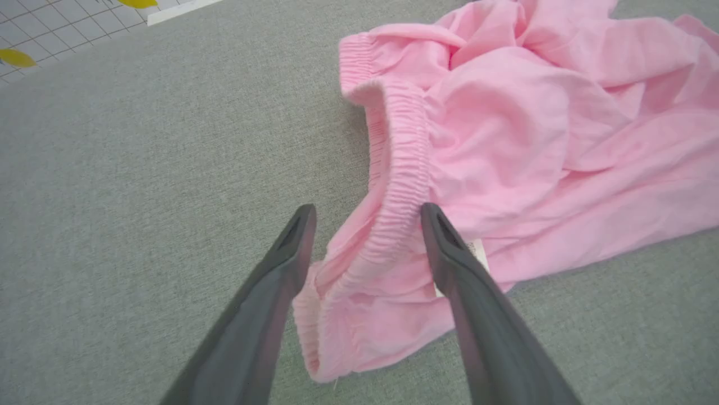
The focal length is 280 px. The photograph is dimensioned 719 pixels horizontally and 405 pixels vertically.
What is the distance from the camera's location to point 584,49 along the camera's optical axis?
14.5 cm

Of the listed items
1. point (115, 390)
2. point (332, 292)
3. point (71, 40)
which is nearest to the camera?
point (332, 292)

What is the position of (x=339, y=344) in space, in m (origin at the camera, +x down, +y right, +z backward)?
(0.069, -0.008, -0.123)

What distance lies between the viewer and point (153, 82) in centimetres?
22.3

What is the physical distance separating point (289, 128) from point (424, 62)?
0.10m

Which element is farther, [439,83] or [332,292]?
[439,83]

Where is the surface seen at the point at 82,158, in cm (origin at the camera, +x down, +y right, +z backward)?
(-2.5, -20.5, -19.7)

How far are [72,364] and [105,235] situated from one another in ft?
0.24

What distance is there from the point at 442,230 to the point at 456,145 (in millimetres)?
55

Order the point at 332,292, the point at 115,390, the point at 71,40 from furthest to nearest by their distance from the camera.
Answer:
the point at 71,40, the point at 115,390, the point at 332,292

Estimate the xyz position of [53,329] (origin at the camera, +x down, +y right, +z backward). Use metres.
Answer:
(0.081, -0.177, -0.149)

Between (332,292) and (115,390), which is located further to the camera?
(115,390)

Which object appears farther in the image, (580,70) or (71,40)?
(71,40)

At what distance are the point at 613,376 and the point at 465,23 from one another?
21.2 centimetres

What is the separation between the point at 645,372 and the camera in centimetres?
13.0

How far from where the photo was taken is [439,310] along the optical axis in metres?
0.13

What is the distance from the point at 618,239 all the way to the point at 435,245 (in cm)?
12.8

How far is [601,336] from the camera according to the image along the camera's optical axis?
134 mm

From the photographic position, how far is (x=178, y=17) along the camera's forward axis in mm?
262

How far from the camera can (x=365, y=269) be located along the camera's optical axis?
0.11 metres

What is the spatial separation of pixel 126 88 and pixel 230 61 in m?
0.09

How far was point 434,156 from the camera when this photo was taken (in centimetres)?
12.7

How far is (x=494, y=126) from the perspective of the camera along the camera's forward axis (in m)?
0.13
